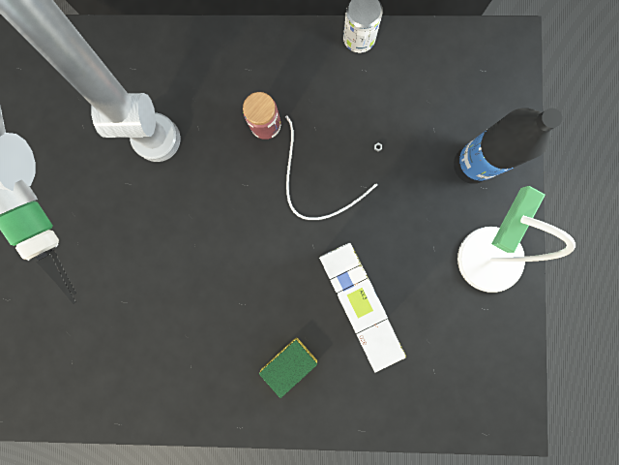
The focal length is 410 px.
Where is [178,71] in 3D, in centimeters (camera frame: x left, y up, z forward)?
(30.4, 37.3, 94.5)

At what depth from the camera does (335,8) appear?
1286 millimetres

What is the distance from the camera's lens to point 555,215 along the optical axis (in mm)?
1662

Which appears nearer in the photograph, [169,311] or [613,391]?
[169,311]

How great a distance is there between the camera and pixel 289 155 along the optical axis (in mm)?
923

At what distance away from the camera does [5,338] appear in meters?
0.921

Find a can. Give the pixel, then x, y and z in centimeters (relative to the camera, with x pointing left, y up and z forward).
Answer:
[362, 24], at (-10.7, 42.1, 82.8)

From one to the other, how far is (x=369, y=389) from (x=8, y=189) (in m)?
0.755

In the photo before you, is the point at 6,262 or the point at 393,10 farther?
the point at 393,10

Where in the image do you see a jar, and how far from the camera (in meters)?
(261, 115), 0.822 meters

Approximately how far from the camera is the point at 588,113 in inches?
66.19

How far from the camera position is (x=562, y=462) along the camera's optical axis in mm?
1608

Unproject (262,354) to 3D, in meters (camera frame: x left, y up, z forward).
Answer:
(0.104, -0.269, 0.905)

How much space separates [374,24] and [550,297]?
135.5 centimetres

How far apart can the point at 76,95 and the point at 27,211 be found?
1.673 ft

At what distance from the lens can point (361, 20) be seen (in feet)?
2.717

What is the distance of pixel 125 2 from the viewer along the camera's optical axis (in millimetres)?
1274

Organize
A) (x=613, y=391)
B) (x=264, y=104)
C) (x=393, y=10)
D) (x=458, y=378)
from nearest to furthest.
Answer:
(x=264, y=104), (x=458, y=378), (x=393, y=10), (x=613, y=391)

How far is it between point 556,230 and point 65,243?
96.3cm

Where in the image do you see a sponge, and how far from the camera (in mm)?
(288,367), 872 mm
